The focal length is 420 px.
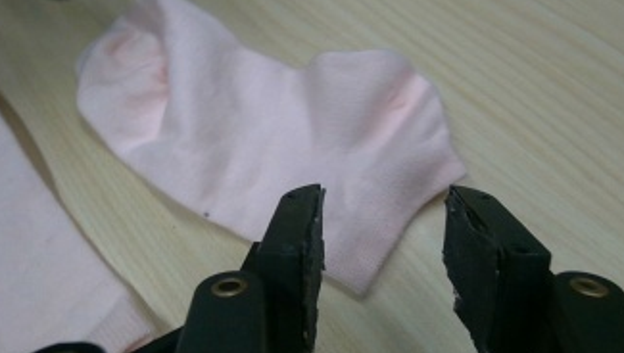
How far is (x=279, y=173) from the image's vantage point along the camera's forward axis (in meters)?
0.170

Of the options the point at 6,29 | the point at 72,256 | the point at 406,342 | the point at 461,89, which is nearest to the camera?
the point at 406,342

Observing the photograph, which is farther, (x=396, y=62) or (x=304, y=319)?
(x=396, y=62)

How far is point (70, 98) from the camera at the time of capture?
0.646 ft

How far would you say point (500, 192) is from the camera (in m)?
0.158

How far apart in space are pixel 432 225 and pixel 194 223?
0.090 metres

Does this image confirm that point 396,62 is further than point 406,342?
Yes

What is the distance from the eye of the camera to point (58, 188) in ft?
0.574

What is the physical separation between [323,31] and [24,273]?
15.8 cm

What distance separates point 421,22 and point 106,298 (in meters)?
0.180

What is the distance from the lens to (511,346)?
0.069 metres

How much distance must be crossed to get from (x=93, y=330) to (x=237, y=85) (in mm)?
112

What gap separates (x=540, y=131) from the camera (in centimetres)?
17.0

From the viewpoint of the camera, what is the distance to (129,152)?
0.592ft

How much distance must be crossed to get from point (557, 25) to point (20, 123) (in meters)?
0.252

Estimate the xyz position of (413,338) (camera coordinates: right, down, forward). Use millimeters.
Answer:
(34, 55, 136)

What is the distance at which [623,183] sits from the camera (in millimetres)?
155

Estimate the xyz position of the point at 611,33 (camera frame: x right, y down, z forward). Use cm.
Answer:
(14.6, -7.0, 19.2)

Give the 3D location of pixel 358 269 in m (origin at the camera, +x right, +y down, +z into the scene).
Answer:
(0.017, 0.034, 0.148)

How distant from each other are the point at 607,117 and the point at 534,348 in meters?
0.146

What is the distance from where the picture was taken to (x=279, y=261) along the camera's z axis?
0.074m

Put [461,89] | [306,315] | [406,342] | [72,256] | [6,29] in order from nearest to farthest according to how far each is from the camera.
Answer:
[306,315] → [406,342] → [72,256] → [461,89] → [6,29]

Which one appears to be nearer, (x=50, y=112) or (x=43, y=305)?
(x=43, y=305)
